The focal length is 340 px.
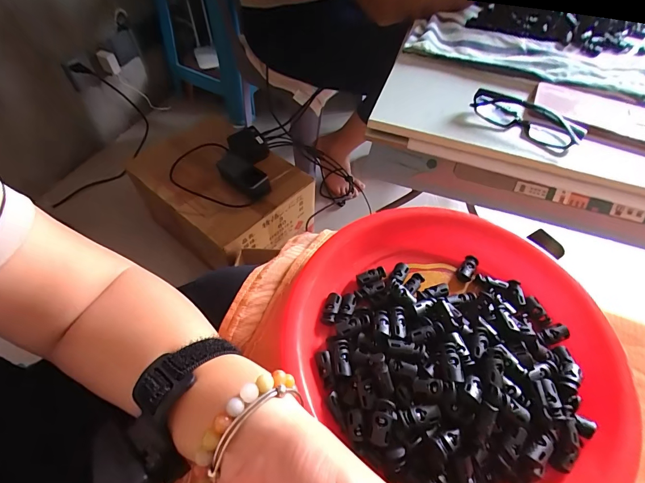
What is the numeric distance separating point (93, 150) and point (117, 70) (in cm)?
24.7

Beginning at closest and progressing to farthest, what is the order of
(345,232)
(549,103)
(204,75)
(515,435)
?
(515,435)
(345,232)
(549,103)
(204,75)

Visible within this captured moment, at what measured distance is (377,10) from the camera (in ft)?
1.88

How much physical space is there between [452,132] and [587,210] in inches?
10.35

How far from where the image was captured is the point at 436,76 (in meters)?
0.56

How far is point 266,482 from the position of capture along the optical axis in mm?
160

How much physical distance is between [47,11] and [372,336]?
116.5 centimetres

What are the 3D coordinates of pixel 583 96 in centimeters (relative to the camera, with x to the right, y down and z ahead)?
(36.4, -20.3, 47.8)

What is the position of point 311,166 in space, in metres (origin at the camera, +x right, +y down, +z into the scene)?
(-0.033, -0.223, 1.027)

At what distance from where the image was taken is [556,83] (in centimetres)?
49.5

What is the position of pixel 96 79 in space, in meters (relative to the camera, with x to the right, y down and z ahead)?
(-0.648, -0.466, 0.987)

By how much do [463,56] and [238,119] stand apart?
838mm

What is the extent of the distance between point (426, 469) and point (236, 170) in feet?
2.27

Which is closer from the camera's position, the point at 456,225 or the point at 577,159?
the point at 456,225

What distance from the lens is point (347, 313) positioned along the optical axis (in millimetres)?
289

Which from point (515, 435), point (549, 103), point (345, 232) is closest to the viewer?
point (515, 435)

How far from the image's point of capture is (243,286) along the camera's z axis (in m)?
0.30

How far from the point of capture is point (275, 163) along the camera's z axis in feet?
2.84

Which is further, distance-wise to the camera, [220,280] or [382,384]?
[220,280]

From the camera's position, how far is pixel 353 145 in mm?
1002

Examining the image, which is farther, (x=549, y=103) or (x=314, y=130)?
(x=314, y=130)

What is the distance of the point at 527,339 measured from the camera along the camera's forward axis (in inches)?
10.73

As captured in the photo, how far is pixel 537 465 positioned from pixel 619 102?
0.49 metres
